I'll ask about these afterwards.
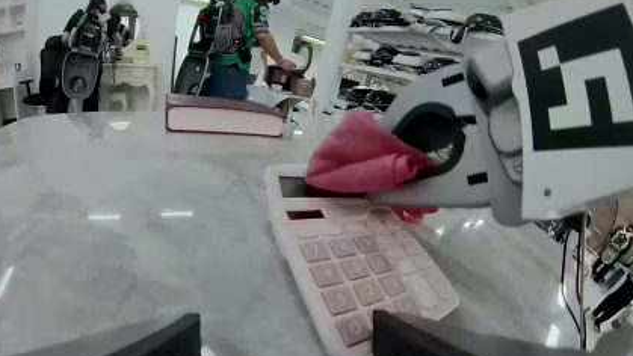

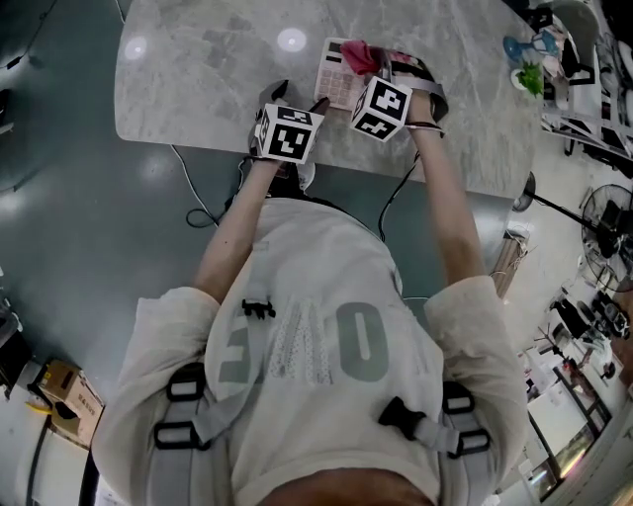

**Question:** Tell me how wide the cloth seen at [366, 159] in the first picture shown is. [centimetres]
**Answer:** 6.2 centimetres

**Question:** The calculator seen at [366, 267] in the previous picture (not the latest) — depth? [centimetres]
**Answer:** 14.1 centimetres

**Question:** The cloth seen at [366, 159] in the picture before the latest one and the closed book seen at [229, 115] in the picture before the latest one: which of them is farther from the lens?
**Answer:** the closed book

